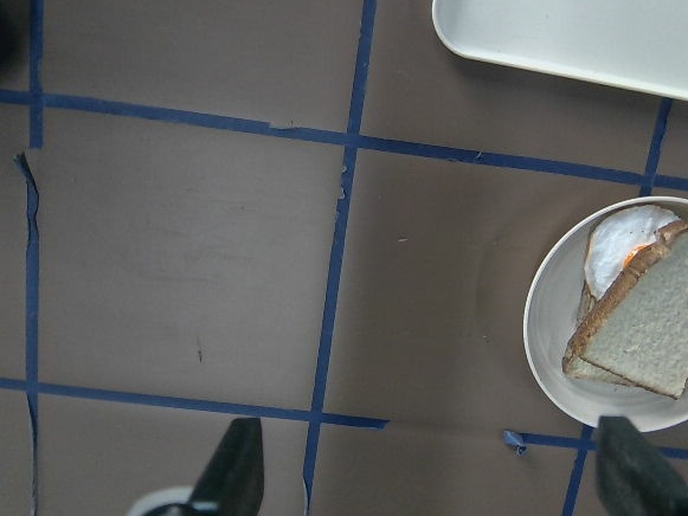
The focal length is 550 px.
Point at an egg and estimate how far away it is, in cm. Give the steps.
Pixel: (624, 232)
Edges: (585, 274), (655, 205)
Span in pixels = √((655 − 585)² + (274 − 205)²) = 98 px
Real span ≈ 7.5 cm
Distance = focal length × real span / span in pixels = 550 × 7.5 / 98 = 42.1 cm
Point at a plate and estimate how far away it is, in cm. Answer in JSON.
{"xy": [587, 400], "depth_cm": 46.9}
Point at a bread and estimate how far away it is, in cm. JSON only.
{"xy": [648, 331], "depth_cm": 43.0}
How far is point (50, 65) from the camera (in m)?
0.410
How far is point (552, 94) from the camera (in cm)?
42.6
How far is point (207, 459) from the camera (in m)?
0.483
